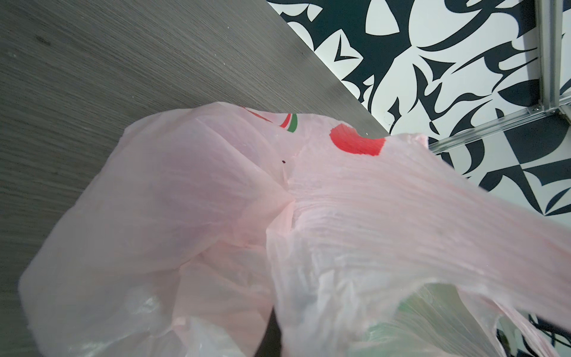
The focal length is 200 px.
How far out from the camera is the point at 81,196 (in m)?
0.15

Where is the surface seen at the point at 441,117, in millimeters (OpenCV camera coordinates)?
(550, -182, 735)

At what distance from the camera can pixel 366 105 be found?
69.2 centimetres

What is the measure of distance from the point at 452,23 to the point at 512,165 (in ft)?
1.69

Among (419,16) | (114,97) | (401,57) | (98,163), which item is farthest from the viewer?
(401,57)

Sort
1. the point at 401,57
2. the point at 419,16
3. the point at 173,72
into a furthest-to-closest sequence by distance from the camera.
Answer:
1. the point at 401,57
2. the point at 419,16
3. the point at 173,72

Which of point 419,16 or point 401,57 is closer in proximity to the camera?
point 419,16

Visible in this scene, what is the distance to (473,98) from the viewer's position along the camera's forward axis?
0.66 m

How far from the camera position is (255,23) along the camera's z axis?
0.37m

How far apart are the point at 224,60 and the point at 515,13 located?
663mm

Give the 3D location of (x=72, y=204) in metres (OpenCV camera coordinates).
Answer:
(-0.162, 0.023, 0.147)

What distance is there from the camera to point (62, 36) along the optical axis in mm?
172

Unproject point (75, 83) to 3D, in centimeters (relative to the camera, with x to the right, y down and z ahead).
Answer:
(-18.4, -6.9, 16.9)

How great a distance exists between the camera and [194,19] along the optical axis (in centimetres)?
27.6

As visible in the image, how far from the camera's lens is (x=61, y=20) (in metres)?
0.17

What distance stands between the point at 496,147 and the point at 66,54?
1083 mm

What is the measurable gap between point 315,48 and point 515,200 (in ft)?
2.54

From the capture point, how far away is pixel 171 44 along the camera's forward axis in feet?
0.79

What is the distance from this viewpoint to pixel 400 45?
1.732 feet

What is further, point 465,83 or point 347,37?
point 465,83

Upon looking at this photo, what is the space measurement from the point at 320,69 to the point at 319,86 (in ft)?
0.19

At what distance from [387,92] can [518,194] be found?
0.52 metres

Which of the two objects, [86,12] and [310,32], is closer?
[86,12]
